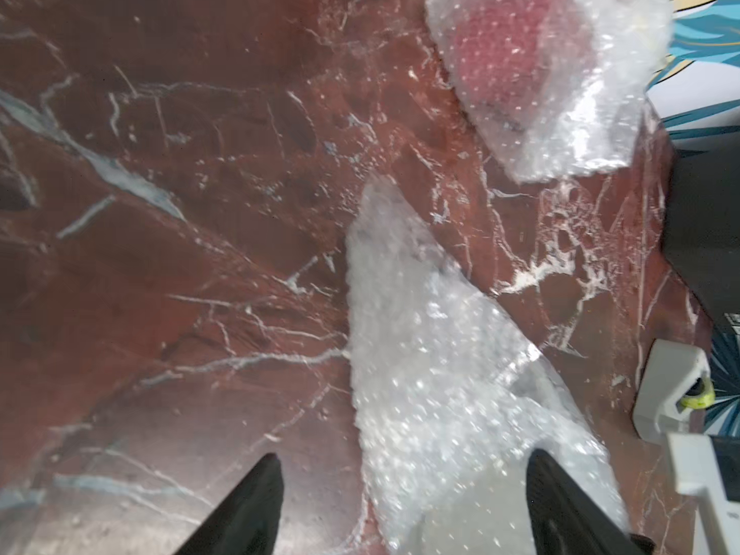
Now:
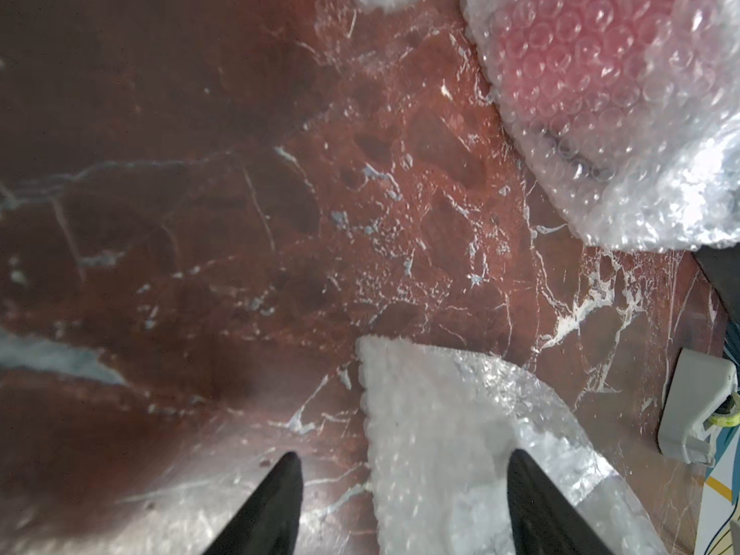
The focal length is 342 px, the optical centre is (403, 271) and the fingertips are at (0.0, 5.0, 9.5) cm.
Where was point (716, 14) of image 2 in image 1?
[570, 5]
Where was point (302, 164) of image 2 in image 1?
[305, 106]
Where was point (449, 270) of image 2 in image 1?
[415, 204]
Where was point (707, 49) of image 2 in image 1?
[570, 28]
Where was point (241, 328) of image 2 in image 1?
[258, 204]
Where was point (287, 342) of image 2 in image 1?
[289, 223]
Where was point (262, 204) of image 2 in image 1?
[277, 126]
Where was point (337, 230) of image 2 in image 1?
[327, 154]
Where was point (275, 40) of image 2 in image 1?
[291, 25]
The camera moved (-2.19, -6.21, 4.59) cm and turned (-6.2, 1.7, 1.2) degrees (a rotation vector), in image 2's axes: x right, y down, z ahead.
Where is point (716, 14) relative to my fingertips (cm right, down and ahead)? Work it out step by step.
Match in image 1: (570, 5)
Lens distortion: small
With the camera's turn undone = (570, 5) rotated by (6.2, -1.7, -1.2) degrees = (567, -59)
Shift in x = 567 - 716 = -149 px
Pixels from centre = 567 - 403 = 164 px
Depth = (focal length * move right - pixels from centre * move ahead) / shift = (342 * (-2.19) - 164 * 4.59) / (-149) = (-748.98 - 752.76) / (-149) = -1501.74 / (-149) = 10.1 cm
Right of the camera: about 9.3 cm
Down from the camera: about -7.1 cm
From the fingertips = (right, down, depth) - fingertips = (9.3, -7.1, 10.1) - (0.0, 5.0, 9.5) = (9.3, -12.1, 0.6) cm
Between the fingers? no
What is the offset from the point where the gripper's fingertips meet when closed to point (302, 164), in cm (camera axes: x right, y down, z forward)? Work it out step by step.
Match in image 1: (305, 106)
Lens distortion: small, but non-square pixels can throw off triangulation
Depth: about 11.8 cm
Right of the camera: about -3.5 cm
Down from the camera: about -3.4 cm
From the fingertips = (right, down, depth) - fingertips = (-3.5, -3.4, 11.8) - (0.0, 5.0, 9.5) = (-3.5, -8.4, 2.3) cm
Between the fingers? no
